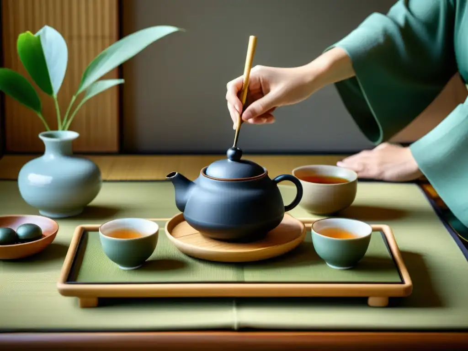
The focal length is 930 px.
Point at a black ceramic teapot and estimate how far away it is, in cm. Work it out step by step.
Position in the image: (232, 199)
Edges: (175, 196), (299, 201)
Size in the image = √((299 − 175)² + (201 − 196)²) = 124 px
Actual size ≈ 16.9 cm
Depth = focal length × actual size / size in the image = 930 × 16.9 / 124 = 126.7 cm
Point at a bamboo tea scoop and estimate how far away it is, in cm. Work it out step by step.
Position in the image: (246, 83)
Edges: (234, 149), (253, 35)
Size in the image = √((253 − 234)² + (149 − 35)²) = 116 px
Actual size ≈ 16.5 cm
Depth = focal length × actual size / size in the image = 930 × 16.5 / 116 = 132.3 cm
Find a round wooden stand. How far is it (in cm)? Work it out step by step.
Position in the image: (235, 250)
Edges: (172, 241), (303, 240)
Size in the image = √((303 − 172)² + (241 − 240)²) = 131 px
Actual size ≈ 18.1 cm
Depth = focal length × actual size / size in the image = 930 × 18.1 / 131 = 128.5 cm
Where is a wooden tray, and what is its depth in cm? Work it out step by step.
Position in the image: (234, 288)
Edges: (57, 285), (411, 283)
Size in the image = √((411 − 57)² + (285 − 283)²) = 354 px
Actual size ≈ 45.2 cm
Depth = focal length × actual size / size in the image = 930 × 45.2 / 354 = 118.7 cm
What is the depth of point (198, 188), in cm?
129.1
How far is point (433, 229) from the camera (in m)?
1.50
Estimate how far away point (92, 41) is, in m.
1.99
